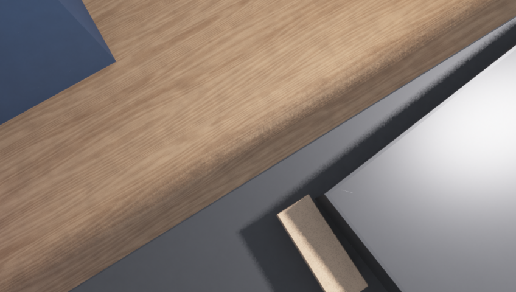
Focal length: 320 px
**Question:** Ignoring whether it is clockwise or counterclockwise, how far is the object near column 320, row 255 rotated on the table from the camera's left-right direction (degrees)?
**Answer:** 58°

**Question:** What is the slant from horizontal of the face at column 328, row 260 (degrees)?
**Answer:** 0°

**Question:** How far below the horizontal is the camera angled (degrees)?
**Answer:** 77°

